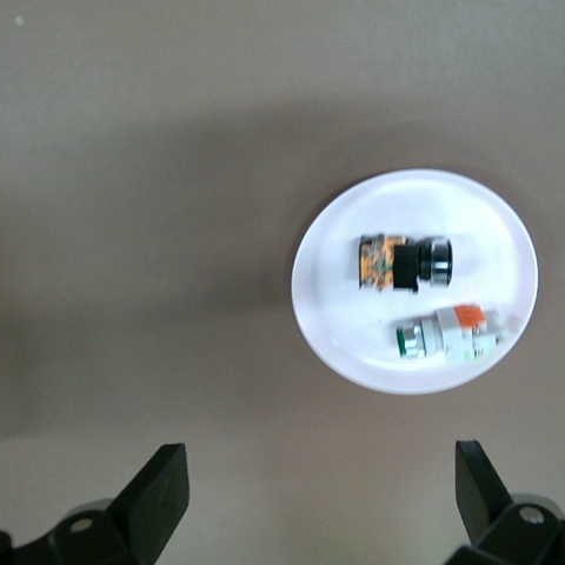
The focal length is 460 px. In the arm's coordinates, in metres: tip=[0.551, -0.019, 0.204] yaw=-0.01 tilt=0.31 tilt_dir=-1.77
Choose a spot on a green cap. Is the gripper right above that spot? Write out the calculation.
Green cap: pixel (445, 333)
Spot straight below the gripper: (349, 253)
Offset right in the picture ≈ 0.073 m
Offset up in the picture ≈ -0.051 m
Picture right, in the arm's axes = (cos(yaw), sin(yaw)) = (cos(-0.01), sin(-0.01)) = (1.000, -0.010)
Picture up, in the arm's axes = (-sin(yaw), cos(yaw)) = (0.010, 1.000)
Move = offset right × picture right + offset up × picture up = 0.073 × (1.000, -0.010) + (-0.051) × (0.010, 1.000) = (0.072, -0.052) m
Goal = tip + move = (0.551, -0.019) + (0.072, -0.052) = (0.623, -0.071) m
Distance to move = √(0.072² + (-0.052)²) = 0.089 m
Lined up (within 0.02 m)? 0.089 ≥ 0.02, so no
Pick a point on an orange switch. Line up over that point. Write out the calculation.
Orange switch: pixel (401, 263)
Spot straight below the gripper: (349, 253)
Offset right in the picture ≈ 0.039 m
Offset up in the picture ≈ 0.002 m
Picture right, in the arm's axes = (cos(yaw), sin(yaw)) = (cos(-0.01), sin(-0.01)) = (1.000, -0.010)
Picture up, in the arm's axes = (-sin(yaw), cos(yaw)) = (0.010, 1.000)
Move = offset right × picture right + offset up × picture up = 0.039 × (1.000, -0.010) + 0.002 × (0.010, 1.000) = (0.039, 0.002) m
Goal = tip + move = (0.551, -0.019) + (0.039, 0.002) = (0.590, -0.017) m
Distance to move = √(0.039² + 0.002²) = 0.039 m
Lined up already (within 0.02 m)? 0.039 ≥ 0.02, so no
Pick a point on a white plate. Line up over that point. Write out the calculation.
White plate: pixel (490, 236)
Spot straight below the gripper: (349, 253)
Offset right in the picture ≈ 0.107 m
Offset up in the picture ≈ 0.014 m
Picture right, in the arm's axes = (cos(yaw), sin(yaw)) = (cos(-0.01), sin(-0.01)) = (1.000, -0.010)
Picture up, in the arm's axes = (-sin(yaw), cos(yaw)) = (0.010, 1.000)
Move = offset right × picture right + offset up × picture up = 0.107 × (1.000, -0.010) + 0.014 × (0.010, 1.000) = (0.107, 0.013) m
Goal = tip + move = (0.551, -0.019) + (0.107, 0.013) = (0.658, -0.006) m
Distance to move = √(0.107² + 0.013²) = 0.108 m
Lined up already (within 0.02 m)? 0.108 ≥ 0.02, so no
